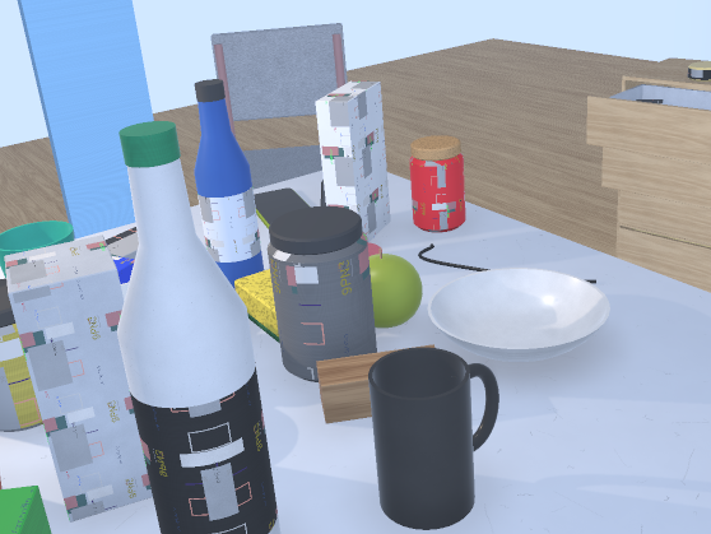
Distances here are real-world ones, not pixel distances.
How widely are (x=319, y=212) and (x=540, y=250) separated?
0.336 meters

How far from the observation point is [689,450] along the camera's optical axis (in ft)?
2.177

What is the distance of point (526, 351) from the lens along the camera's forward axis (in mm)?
750

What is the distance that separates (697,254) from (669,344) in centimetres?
171.9

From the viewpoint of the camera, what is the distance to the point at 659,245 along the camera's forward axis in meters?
2.476

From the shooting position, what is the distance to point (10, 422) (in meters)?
0.753

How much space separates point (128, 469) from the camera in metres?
0.649

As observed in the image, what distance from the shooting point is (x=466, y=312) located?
869 mm

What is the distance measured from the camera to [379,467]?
614 mm

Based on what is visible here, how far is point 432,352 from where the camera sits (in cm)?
62.3

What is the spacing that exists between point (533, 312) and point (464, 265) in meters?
0.138

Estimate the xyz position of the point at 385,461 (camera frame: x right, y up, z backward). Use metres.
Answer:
(0.020, -0.132, -0.601)

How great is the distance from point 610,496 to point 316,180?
31.39 inches

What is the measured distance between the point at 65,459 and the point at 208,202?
1.242ft

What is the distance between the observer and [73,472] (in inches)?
24.90

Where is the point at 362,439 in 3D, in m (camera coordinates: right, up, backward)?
(0.006, -0.138, -0.712)

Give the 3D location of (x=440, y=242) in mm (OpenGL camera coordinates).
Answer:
(102, 29, -1067)
